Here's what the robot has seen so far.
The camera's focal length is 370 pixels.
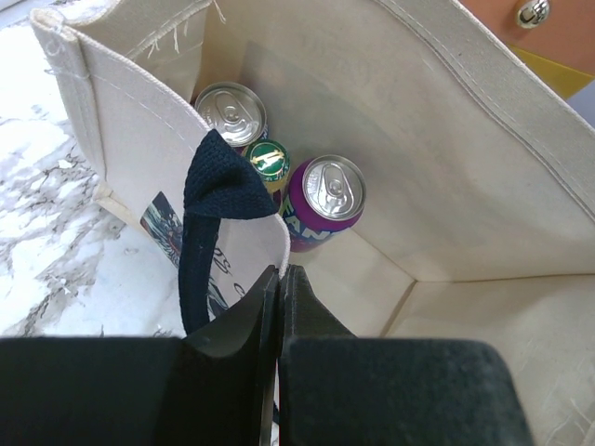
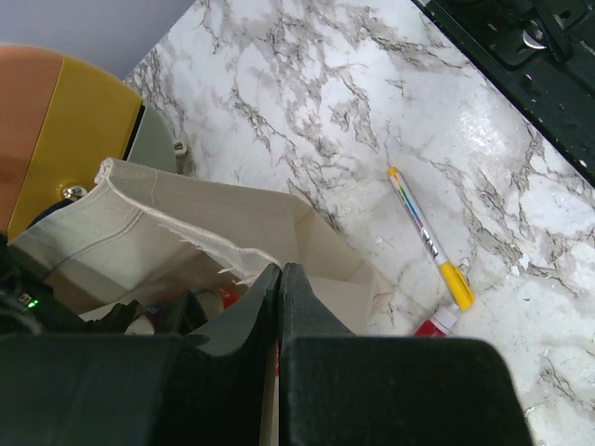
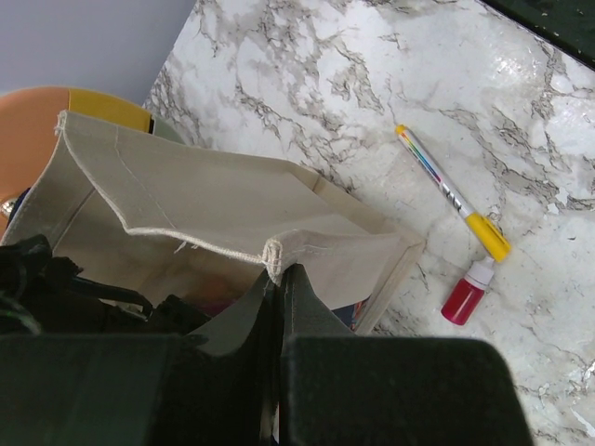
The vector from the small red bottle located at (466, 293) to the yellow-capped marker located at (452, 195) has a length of 7.9 centimetres.
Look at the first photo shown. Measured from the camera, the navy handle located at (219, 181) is 13.3 centimetres away.
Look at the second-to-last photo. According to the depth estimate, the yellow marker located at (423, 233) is 32.6 centimetres from the camera.
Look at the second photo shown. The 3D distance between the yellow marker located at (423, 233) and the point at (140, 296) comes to 24.1 centimetres.
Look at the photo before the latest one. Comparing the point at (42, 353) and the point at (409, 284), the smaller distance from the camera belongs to the point at (42, 353).
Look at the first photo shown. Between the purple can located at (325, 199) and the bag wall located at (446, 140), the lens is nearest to the bag wall.
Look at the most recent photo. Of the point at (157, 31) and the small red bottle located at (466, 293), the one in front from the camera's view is the small red bottle located at (466, 293).
